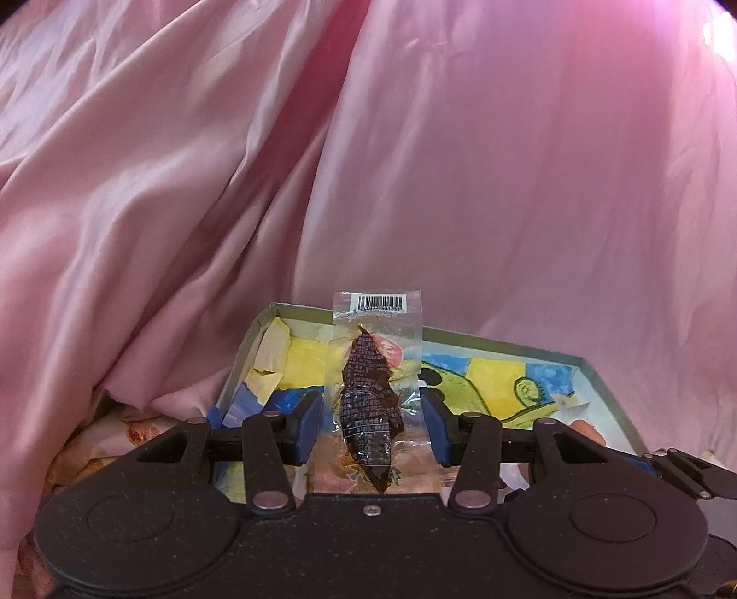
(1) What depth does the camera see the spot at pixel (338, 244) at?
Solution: 28.8 cm from the camera.
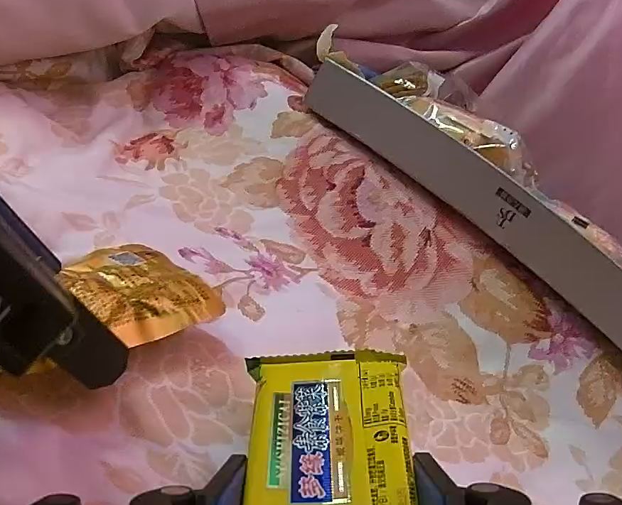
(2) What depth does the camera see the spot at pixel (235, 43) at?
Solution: 43.9 cm from the camera.
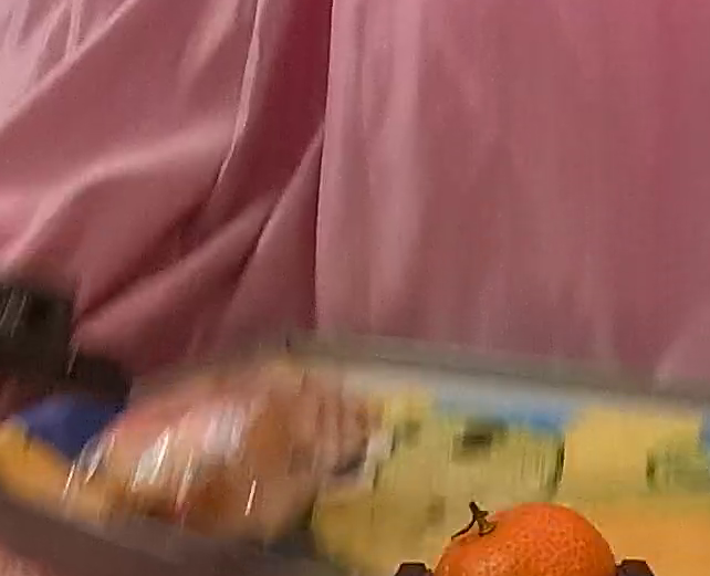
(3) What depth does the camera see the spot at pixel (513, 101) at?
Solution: 44.4 cm from the camera.
